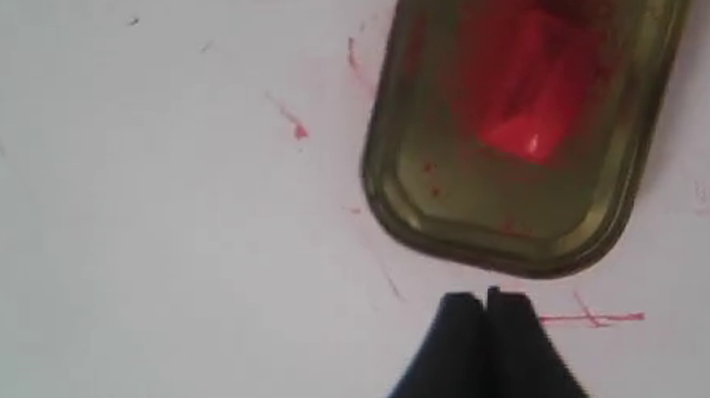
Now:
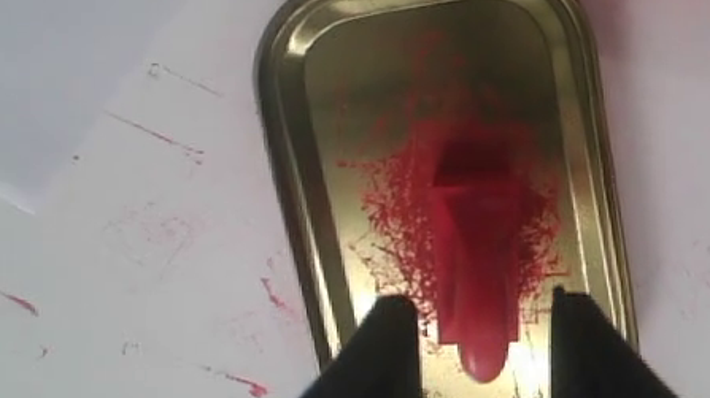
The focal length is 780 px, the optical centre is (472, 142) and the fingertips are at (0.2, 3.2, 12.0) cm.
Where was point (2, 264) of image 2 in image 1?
out of view
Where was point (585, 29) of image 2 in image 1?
out of view
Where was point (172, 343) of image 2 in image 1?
[248, 61]
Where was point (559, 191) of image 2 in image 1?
[618, 68]
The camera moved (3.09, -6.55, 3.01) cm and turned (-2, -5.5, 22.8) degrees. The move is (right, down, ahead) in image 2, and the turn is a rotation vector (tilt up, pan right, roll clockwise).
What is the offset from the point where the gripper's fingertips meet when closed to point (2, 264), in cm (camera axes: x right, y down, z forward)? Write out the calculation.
Match in image 1: out of view, so can't triangulate
Depth by eye ≈ 21.4 cm
Right of the camera ≈ -12.7 cm
Down from the camera ≈ 3.3 cm
From the fingertips = (right, down, depth) - fingertips = (-12.7, 3.3, 21.4) - (0.2, 3.2, 12.0) = (-12.9, 0.1, 9.4) cm
Would closing now pinch that exact spot? no
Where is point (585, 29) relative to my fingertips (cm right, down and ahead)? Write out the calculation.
Match in image 1: out of view, so can't triangulate
Depth by eye ≈ 19.3 cm
Right of the camera = (x - centre x) · depth / focal length = (585 - 472) · 19.3 / 780 = 2.8 cm
Down from the camera = (y - centre y) · depth / focal length = (29 - 142) · 19.3 / 780 = -2.8 cm
From the fingertips = (right, down, depth) - fingertips = (2.8, -2.8, 19.3) - (0.2, 3.2, 12.0) = (2.6, -6.0, 7.3) cm
Would closing now pinch that exact spot? no
